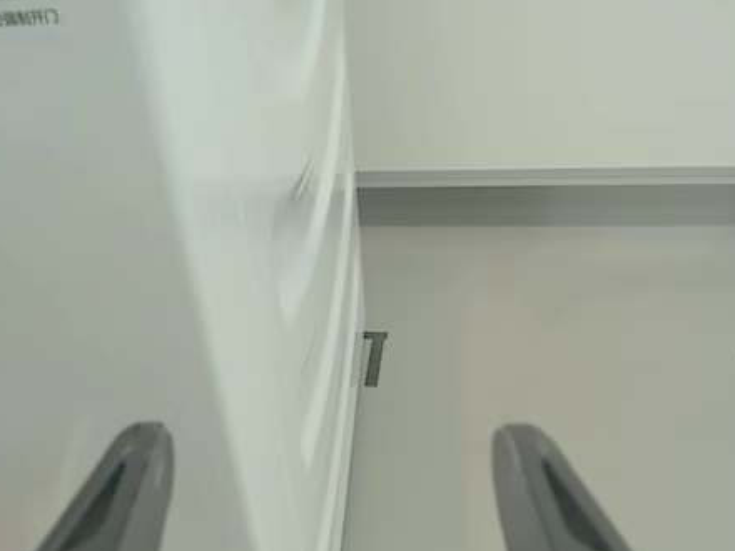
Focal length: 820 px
The z-distance from the camera to the spot at pixel (x=212, y=144) is 0.259 metres.
The distance separating the spot at pixel (x=617, y=386) and the spot at pixel (x=562, y=545) is roughly 0.635 metres.
Measured from the camera, the spot at pixel (x=253, y=256) is 0.312 metres away.
The 3D distance between the spot at pixel (x=294, y=54) and the spot at pixel (x=212, y=144) comes to 0.180 metres.
The real-world distance between the spot at pixel (x=455, y=14) and the spot at pixel (x=253, y=256) is approximately 0.537 metres.
Between the spot at pixel (x=264, y=30) and the spot at pixel (x=562, y=545), the nearer to the camera turns out to be the spot at pixel (x=562, y=545).
